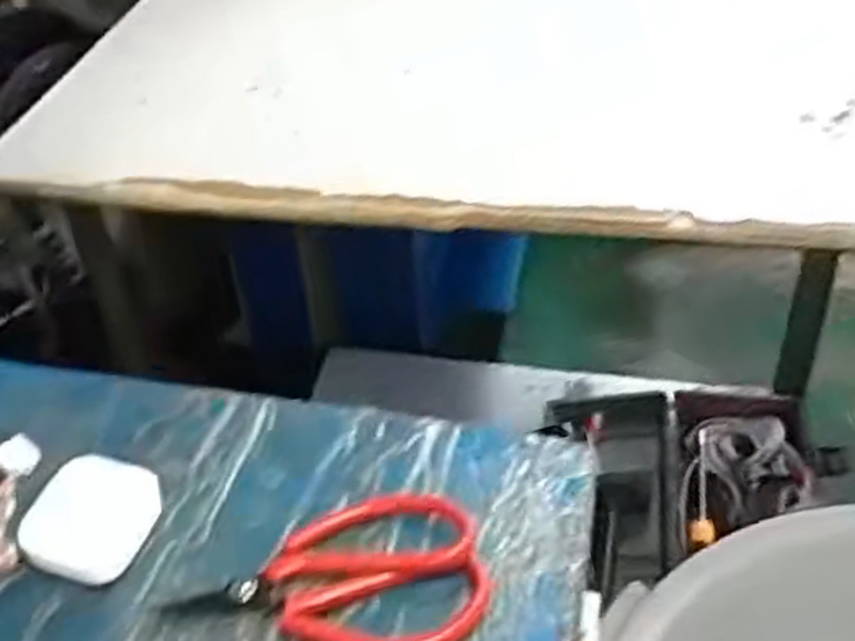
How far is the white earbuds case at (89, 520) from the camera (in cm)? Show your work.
Endpoints: (122, 460), (57, 576)
Real size ≈ 5.5 cm
Apparent size = sqrt((122 - 57)^2 + (576 - 460)^2) = 133 px
Focal length ≈ 980 px
Distance = focal length * real size / apparent size = 980 * 5.5 / 133 = 40.5 cm
